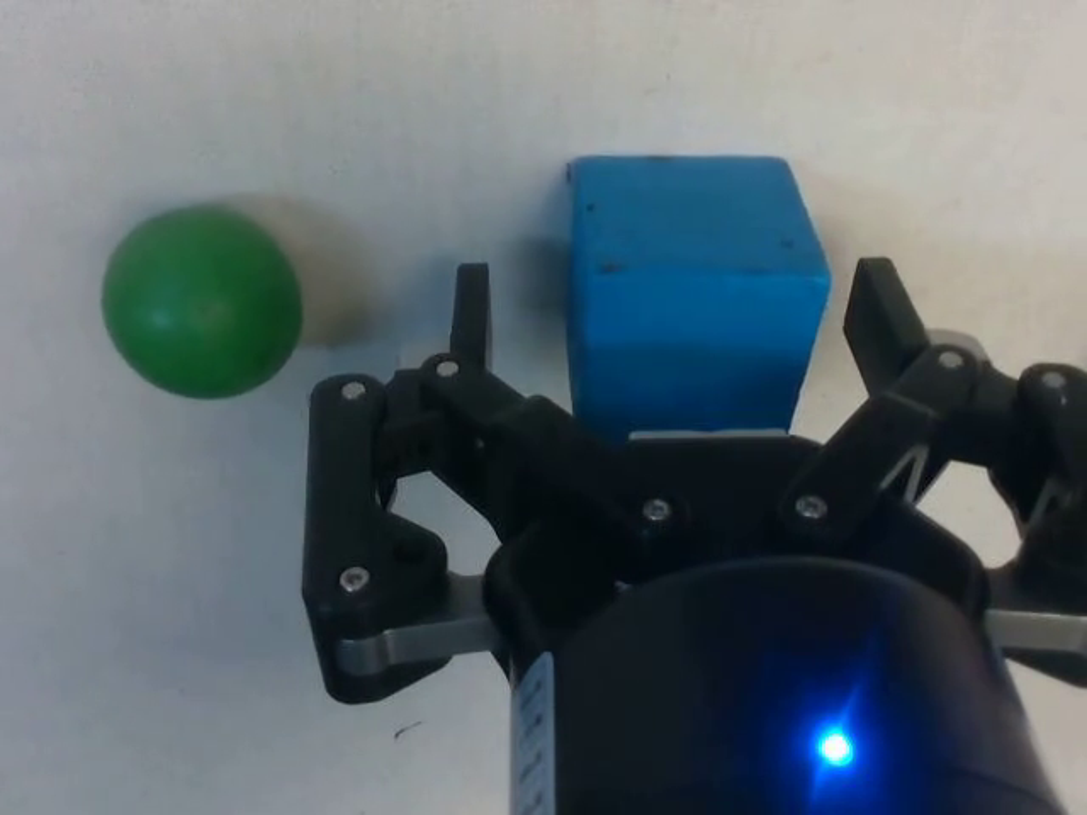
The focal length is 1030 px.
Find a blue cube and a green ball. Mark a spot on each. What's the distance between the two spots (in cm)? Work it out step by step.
Blue cube: at (700, 275), depth: about 20.6 cm
Green ball: at (201, 296), depth: about 22.2 cm
Offset in the image plane: about 10.5 cm
Depth offset = 22.2 - 20.6 = 1.6 cm
Total distance = sqrt(offset in the image plane^2 + depth offset^2) = sqrt(10.5^2 + 1.6^2) = 10.6 cm
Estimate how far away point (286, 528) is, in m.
0.327
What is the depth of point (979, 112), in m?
0.241
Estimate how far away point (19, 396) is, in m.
0.288
